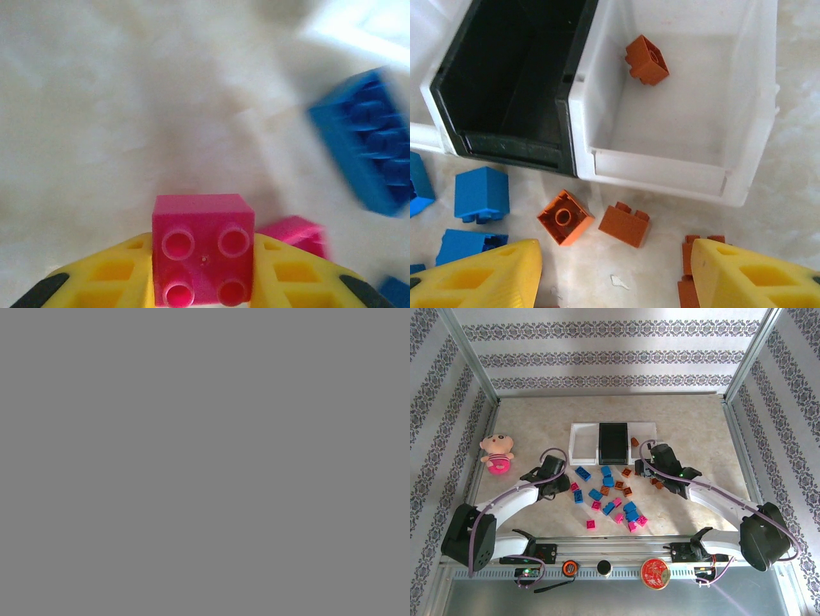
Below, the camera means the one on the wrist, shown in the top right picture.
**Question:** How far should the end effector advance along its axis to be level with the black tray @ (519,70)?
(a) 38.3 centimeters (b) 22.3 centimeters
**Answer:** (b)

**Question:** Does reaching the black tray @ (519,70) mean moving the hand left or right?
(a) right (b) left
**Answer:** (b)

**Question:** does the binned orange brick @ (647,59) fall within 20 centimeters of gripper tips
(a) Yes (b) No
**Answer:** (a)

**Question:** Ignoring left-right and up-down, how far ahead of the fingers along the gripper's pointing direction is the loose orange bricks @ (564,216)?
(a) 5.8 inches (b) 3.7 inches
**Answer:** (b)

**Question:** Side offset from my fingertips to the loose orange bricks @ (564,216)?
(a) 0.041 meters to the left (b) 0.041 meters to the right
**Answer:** (a)

